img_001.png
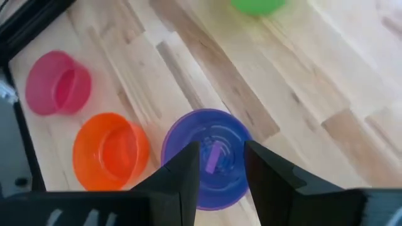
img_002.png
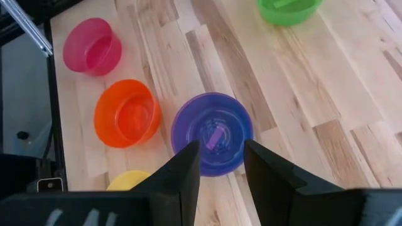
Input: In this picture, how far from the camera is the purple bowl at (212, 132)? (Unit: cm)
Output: Approximately 33.2 cm
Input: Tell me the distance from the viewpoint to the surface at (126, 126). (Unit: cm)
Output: Approximately 38.6 cm
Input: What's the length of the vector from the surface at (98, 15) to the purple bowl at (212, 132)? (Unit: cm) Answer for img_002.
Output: Approximately 39.9 cm
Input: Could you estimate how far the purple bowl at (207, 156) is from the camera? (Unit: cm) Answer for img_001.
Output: Approximately 28.7 cm
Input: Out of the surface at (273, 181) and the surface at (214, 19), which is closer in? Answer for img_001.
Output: The surface at (273, 181)
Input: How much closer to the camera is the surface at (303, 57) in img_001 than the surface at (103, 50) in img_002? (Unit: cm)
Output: 17.0 cm
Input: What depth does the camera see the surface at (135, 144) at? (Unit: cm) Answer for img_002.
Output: Approximately 35.9 cm
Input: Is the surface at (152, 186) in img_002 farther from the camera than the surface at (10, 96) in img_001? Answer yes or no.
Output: No
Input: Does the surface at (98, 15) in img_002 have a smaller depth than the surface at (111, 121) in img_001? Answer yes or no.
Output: No
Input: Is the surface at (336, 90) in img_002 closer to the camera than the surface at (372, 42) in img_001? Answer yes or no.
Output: No
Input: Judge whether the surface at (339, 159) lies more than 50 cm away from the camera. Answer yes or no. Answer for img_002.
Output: No
